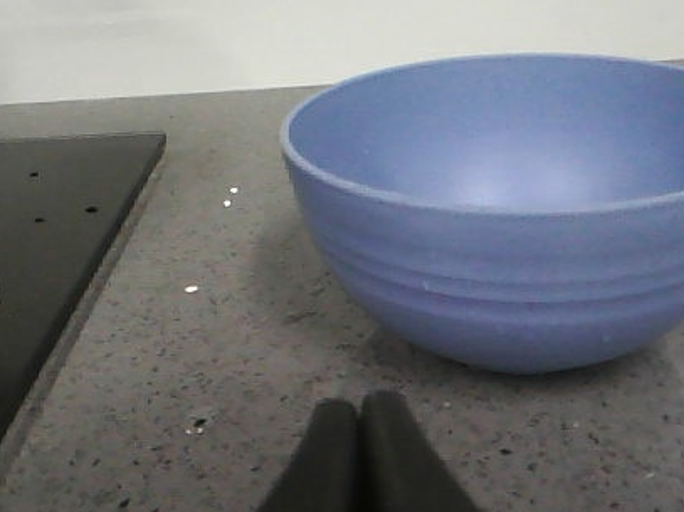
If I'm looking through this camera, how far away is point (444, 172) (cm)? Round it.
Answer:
Approximately 33 centimeters
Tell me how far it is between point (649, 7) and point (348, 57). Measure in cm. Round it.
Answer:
Approximately 21 centimeters
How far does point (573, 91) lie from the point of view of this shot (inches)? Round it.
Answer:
Approximately 12 inches
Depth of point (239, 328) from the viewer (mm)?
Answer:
Approximately 295 millimeters
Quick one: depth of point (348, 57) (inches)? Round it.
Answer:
Approximately 23 inches
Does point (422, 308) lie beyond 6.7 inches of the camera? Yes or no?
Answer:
Yes
